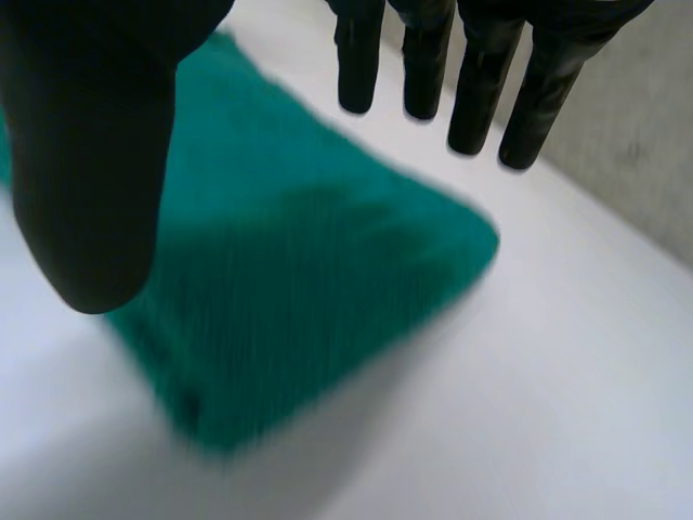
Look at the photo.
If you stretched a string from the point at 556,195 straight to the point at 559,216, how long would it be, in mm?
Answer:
~43 millimeters.
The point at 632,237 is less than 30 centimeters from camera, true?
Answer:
No.
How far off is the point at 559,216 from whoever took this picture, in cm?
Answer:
~52.4 centimeters.
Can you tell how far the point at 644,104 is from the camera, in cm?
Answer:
~53.1 centimeters.
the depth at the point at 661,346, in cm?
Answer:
~43.2 centimeters.
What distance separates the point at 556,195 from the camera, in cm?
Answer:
~55.4 centimeters.
